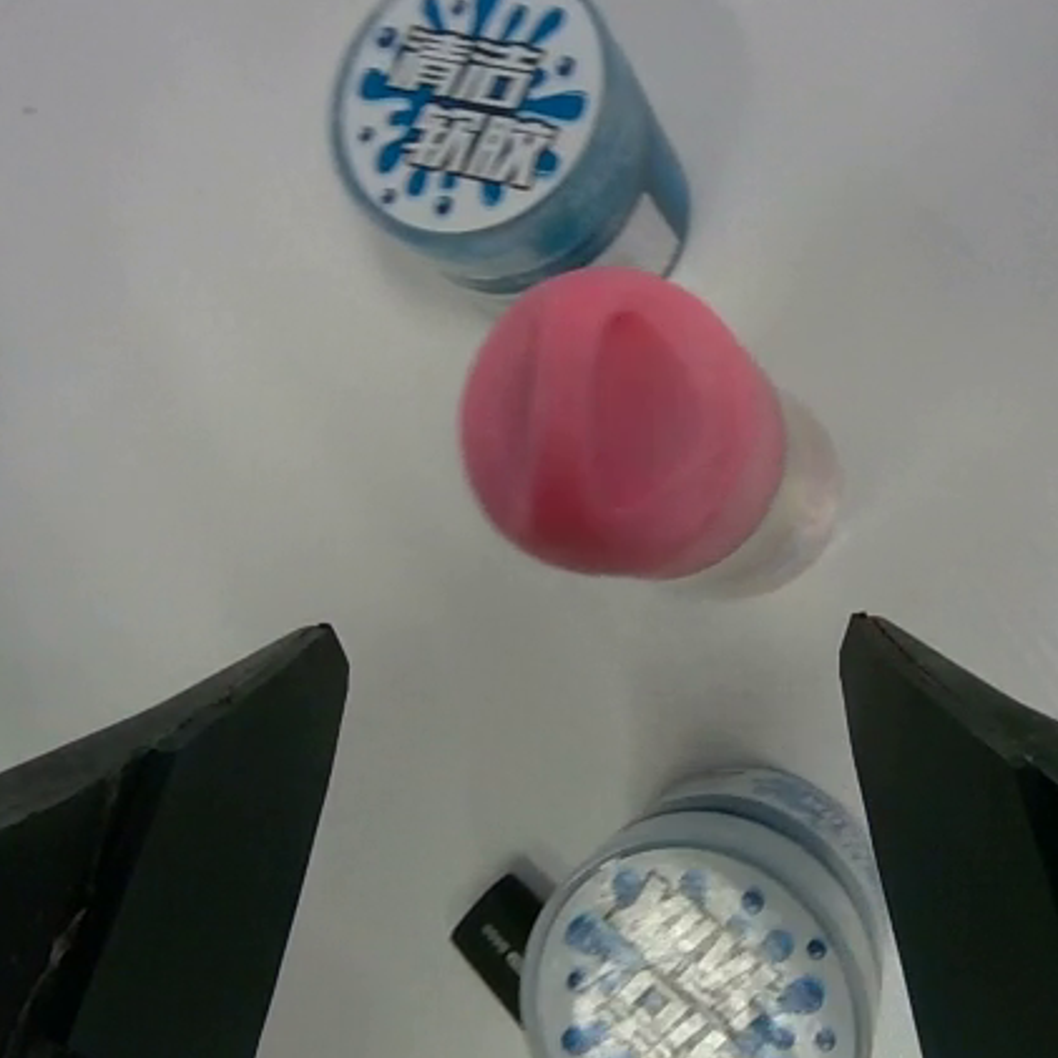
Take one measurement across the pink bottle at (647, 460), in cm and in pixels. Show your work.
Physical size ≈ 3.8 cm
Edge pixels: (630, 574), (675, 286)
Apparent size = sqrt((675 - 630)^2 + (574 - 286)^2) = 291 px
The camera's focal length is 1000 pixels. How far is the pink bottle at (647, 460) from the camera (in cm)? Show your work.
Depth = focal length * physical size / apparent size = 1000 * 3.8 / 291 = 13.1 cm
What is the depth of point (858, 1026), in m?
0.17
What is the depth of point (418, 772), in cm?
26.8
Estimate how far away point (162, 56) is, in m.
0.31
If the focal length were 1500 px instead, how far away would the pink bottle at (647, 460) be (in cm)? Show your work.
Depth = focal length * physical size / apparent size = 1500 * 3.8 / 291 = 19.6 cm
